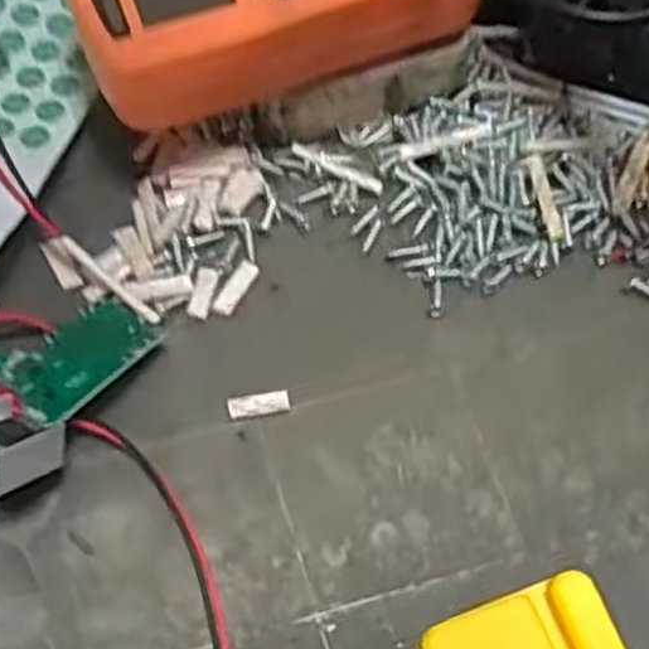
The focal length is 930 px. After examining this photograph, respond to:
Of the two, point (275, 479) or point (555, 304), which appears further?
point (555, 304)

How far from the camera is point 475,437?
0.30 m

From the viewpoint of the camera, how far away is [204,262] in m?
0.32

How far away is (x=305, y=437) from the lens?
0.973ft

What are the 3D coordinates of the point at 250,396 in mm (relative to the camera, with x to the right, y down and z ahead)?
(-24, 24, 298)

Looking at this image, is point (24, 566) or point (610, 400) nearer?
point (24, 566)

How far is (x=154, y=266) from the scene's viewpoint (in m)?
0.32

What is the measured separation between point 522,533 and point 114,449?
131mm

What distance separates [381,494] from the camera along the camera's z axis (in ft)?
0.95

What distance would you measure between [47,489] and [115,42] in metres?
0.14

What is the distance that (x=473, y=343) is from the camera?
1.031 feet

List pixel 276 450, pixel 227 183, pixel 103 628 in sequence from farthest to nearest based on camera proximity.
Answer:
1. pixel 227 183
2. pixel 276 450
3. pixel 103 628

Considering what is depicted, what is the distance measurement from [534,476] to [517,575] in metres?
0.03

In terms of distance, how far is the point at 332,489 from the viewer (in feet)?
0.95

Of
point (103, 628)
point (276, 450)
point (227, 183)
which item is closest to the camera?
point (103, 628)

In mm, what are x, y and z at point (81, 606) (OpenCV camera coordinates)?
(-73, 85, 270)

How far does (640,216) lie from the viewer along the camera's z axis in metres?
0.34

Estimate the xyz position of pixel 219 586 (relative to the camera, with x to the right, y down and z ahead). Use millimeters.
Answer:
(-32, 79, 273)

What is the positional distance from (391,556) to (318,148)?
14.7 centimetres

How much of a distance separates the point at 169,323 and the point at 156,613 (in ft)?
0.31

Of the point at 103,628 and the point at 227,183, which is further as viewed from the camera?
the point at 227,183

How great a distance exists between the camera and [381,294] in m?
0.32

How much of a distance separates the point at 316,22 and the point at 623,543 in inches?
7.36
